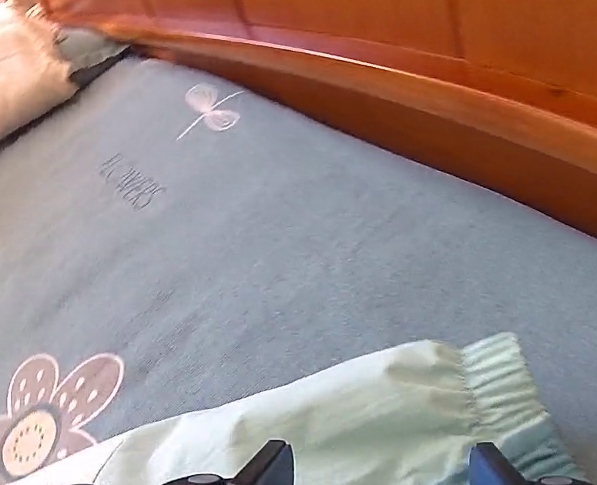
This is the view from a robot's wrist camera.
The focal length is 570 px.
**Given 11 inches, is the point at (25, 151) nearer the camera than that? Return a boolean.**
False

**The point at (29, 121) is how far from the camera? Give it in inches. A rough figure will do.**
30 inches

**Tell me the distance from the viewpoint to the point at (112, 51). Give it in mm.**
827 millimetres

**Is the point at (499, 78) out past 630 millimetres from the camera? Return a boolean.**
False

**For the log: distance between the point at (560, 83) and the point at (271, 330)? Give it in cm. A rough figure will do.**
19 centimetres

